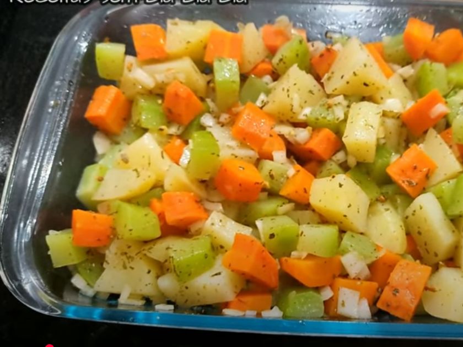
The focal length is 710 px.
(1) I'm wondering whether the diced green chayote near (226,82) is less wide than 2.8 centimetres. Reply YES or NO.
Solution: YES
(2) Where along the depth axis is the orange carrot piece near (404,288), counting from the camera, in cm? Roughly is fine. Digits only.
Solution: 35
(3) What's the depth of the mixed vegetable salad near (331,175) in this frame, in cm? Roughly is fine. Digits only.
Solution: 37
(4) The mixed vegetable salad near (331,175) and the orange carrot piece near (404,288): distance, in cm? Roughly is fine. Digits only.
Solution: 7
